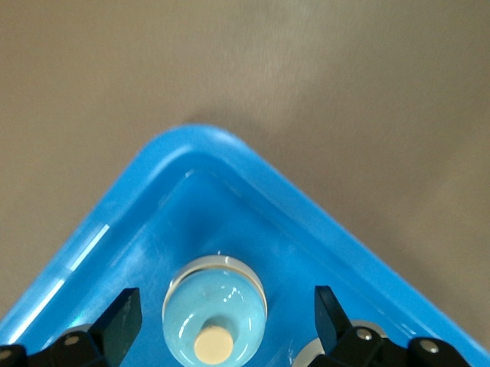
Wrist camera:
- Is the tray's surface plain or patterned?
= The tray is plain, with only shiny light reflections on its surface.
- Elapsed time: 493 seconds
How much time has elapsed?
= 493 seconds
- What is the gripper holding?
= Nothing, its fingers are open
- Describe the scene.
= A glossy blue tray with a rounded corner sits on a plain tan-brown surface. In it is a pale blue, bell-like dome with a cream button and a whitish rim. Two black gripper fingers reach in from the bottom, partly hiding other pale items.
